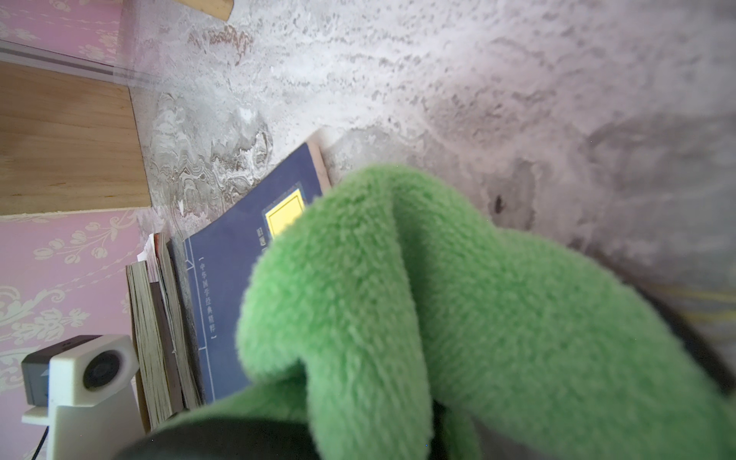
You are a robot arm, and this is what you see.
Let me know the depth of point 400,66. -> about 9.2 cm
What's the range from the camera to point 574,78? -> about 6.2 cm
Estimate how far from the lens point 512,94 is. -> about 7.1 cm
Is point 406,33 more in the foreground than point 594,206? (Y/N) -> N
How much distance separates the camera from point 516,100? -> about 7.0 cm
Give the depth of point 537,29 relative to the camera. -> about 6.6 cm
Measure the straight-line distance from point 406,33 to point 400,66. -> about 1.0 cm
